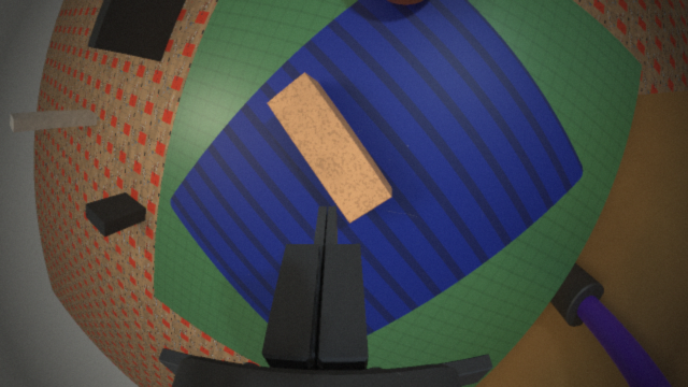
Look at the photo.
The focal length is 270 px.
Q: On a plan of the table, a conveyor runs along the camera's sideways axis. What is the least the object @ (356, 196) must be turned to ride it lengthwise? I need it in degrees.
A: 55 deg
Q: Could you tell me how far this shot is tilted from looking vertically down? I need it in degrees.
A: 15 deg
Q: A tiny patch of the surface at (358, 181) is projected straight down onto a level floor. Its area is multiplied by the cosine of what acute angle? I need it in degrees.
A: 0 deg
